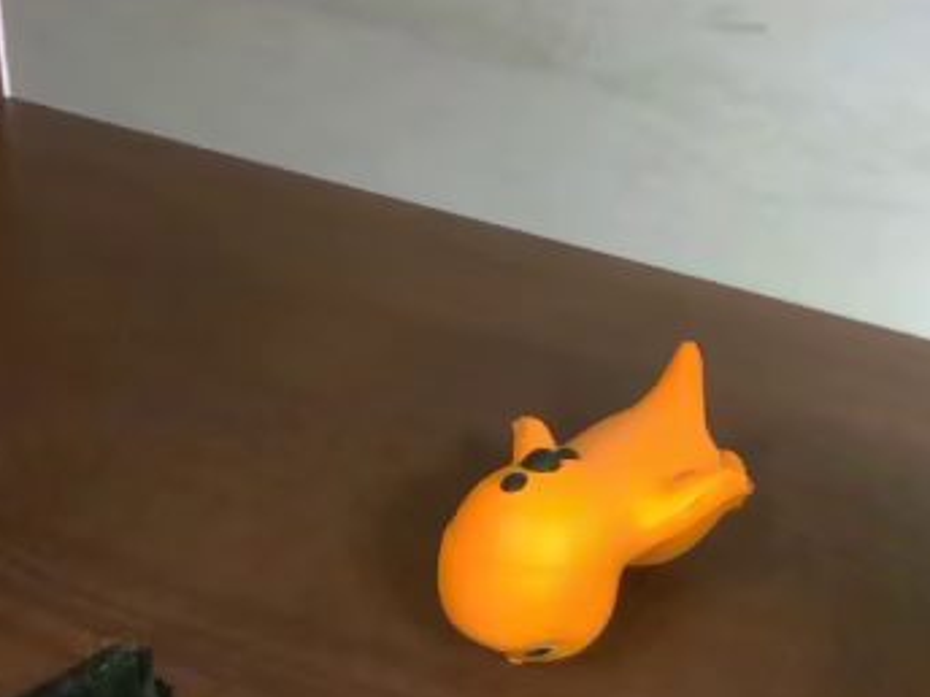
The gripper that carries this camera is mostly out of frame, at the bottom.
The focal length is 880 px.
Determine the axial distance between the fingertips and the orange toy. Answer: 17.8 centimetres or so.
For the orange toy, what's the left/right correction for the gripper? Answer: It's 0.4 centimetres right.
